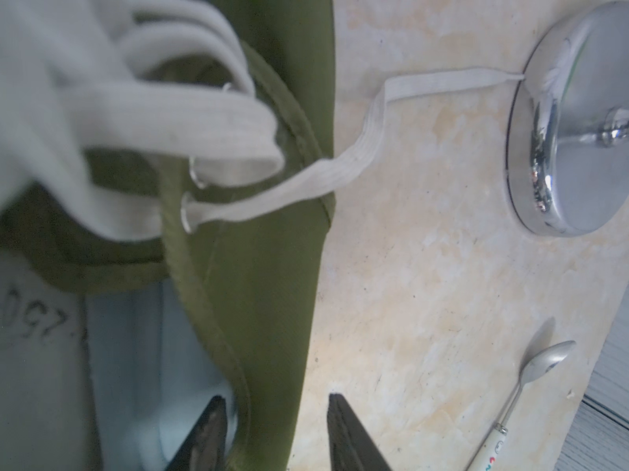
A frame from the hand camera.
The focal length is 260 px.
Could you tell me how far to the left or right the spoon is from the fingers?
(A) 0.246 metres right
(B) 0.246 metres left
A
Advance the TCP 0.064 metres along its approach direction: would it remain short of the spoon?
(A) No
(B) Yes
B
